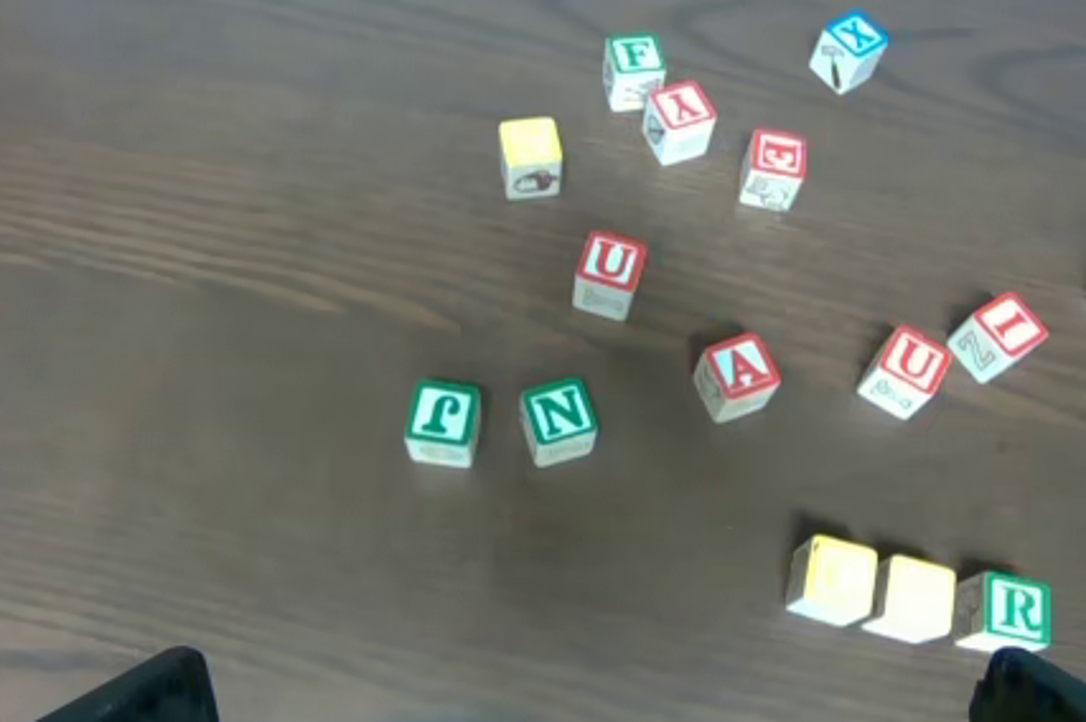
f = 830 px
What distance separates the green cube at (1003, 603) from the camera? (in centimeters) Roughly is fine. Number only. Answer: 36
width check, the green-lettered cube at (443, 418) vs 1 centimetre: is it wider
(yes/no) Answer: yes
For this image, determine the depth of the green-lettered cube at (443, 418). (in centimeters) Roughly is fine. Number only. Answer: 38
